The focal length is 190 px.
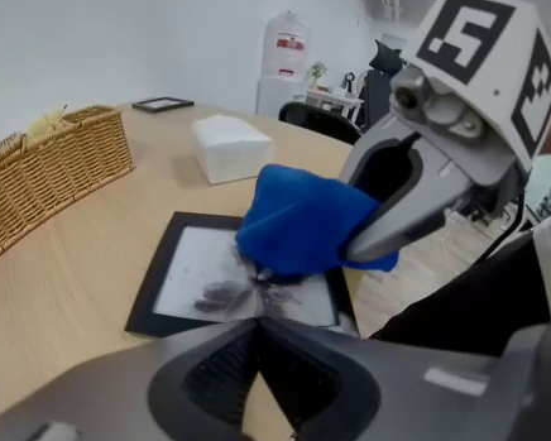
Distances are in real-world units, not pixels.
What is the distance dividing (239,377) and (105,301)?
0.117 metres

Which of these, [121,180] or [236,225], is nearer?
[236,225]

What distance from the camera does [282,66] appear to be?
1.166 m

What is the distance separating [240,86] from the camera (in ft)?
3.703

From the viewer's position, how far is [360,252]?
131 millimetres

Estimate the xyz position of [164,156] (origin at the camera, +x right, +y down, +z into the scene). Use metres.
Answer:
(-0.181, -0.110, 0.276)

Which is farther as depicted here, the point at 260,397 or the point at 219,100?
the point at 219,100

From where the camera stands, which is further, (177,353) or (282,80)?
(282,80)

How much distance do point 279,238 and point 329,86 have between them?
1986 mm

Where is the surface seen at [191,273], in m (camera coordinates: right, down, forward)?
(-0.064, 0.041, 0.133)

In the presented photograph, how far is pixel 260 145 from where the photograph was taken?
0.760 feet

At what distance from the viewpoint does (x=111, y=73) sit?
1.619ft

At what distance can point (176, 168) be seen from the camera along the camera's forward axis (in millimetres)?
252

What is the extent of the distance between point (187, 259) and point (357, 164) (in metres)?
0.165

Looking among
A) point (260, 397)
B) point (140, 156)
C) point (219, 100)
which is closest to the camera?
point (260, 397)

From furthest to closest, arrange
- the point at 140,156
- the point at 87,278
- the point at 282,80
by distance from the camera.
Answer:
the point at 282,80 → the point at 140,156 → the point at 87,278

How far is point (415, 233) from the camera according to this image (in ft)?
0.356

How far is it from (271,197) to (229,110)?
55.6 cm

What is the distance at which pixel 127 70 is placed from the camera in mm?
536

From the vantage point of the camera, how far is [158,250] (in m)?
0.140

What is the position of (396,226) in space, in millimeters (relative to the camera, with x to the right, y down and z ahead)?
(78, 3, 114)

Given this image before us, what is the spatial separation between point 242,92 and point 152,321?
1.436 metres

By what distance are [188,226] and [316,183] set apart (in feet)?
0.386
